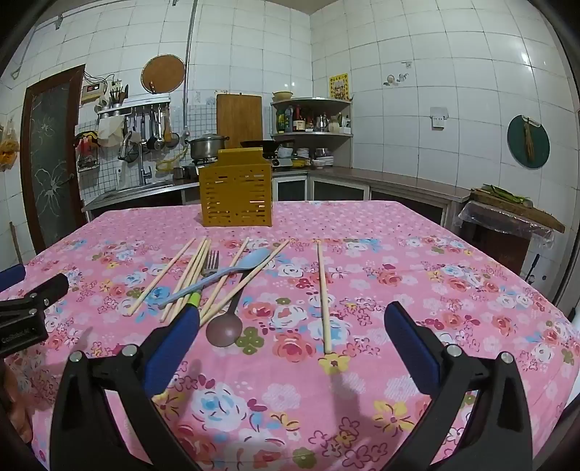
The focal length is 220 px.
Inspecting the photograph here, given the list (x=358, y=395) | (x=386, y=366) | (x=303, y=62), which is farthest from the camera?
(x=303, y=62)

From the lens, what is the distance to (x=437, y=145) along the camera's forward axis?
1241 mm

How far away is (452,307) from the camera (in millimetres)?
205

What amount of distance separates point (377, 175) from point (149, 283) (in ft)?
4.77

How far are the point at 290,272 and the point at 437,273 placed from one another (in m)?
0.22

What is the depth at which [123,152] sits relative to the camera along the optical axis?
102.4cm

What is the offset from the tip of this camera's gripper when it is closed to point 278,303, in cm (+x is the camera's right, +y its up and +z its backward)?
(-1.5, -3.4, -10.6)

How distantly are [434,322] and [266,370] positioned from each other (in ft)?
0.57

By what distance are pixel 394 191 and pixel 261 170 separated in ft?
2.94

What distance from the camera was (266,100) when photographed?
1.80 meters

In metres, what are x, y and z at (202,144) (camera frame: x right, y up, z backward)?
(-0.576, 0.611, -1.282)

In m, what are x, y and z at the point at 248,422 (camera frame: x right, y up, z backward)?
(-0.028, -0.121, -0.108)

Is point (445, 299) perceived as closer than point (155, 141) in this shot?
Yes

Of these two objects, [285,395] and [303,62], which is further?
[303,62]

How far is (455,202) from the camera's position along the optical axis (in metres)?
0.81

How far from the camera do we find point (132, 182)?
134.2 centimetres

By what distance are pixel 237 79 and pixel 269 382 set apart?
6.985 feet

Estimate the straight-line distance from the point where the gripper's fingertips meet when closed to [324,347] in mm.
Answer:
77

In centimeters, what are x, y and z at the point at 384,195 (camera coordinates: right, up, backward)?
(52.1, 23.9, -115.7)

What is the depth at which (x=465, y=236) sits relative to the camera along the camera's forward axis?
89.6cm

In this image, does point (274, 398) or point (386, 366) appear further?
point (386, 366)

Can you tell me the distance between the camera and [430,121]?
1220 millimetres

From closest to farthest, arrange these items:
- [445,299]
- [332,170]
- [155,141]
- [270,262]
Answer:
1. [445,299]
2. [270,262]
3. [155,141]
4. [332,170]

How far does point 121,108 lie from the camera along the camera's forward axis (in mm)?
1043

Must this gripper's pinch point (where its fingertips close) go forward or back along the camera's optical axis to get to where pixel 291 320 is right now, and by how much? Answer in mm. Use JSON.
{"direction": "forward", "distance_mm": 80}

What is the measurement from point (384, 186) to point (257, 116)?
132.7 centimetres

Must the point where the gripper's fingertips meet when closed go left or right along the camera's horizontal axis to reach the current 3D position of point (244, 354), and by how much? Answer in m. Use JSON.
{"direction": "left", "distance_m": 0.040}
